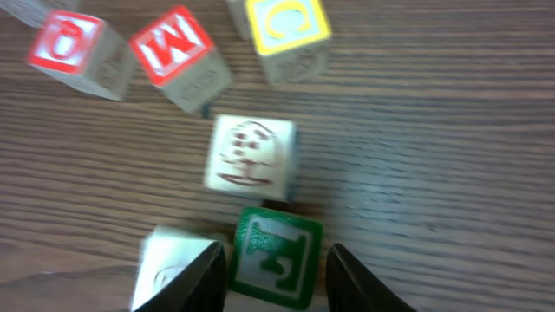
After rotating the picture a whole turn, is the green-faced block at pixel column 278, row 237 on the left or right of the wooden block at pixel column 80, row 52? right
Is pulling the wooden block at pixel column 80, row 52 to the right in the photo a way to move it away from the green-faced block at pixel column 278, row 237? no
